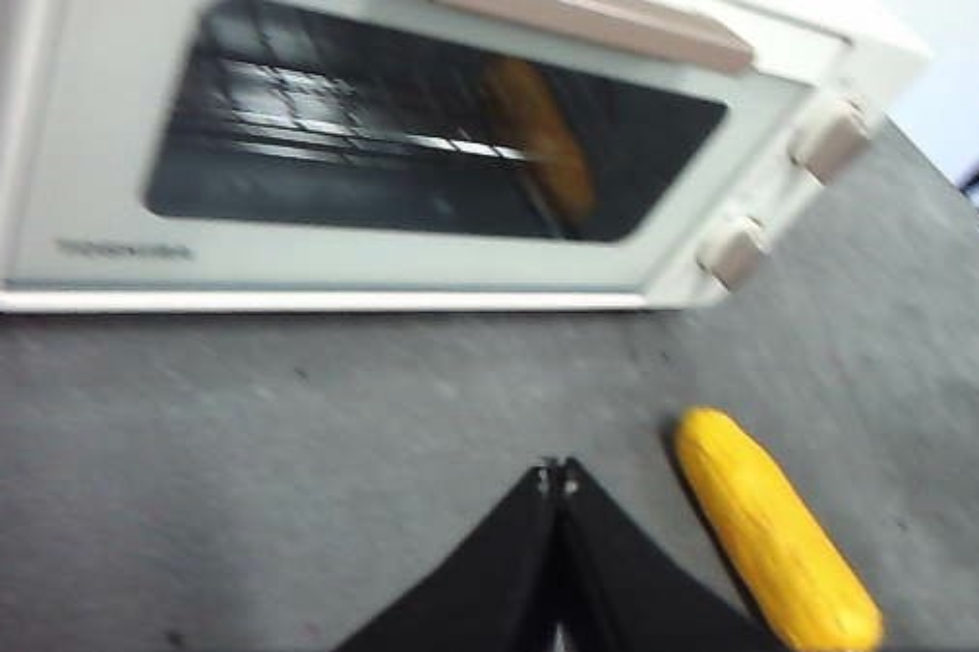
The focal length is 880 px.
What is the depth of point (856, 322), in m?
0.644
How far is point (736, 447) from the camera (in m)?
0.408
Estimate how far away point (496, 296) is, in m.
0.402
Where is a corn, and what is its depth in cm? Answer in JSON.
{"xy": [774, 527], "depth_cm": 37.7}
